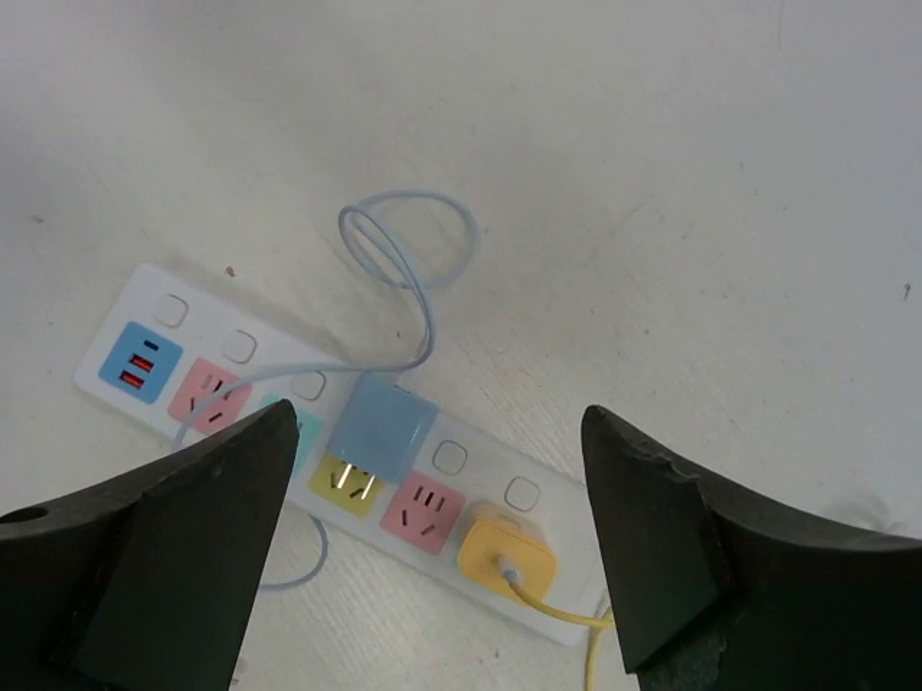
To line up with the power strip, the gripper should sidestep left.
To place the yellow plug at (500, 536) at the power strip, the robot would have to move it horizontally to the left in the image.
For the yellow plug versus the power strip in the camera frame, the vertical direction is down.
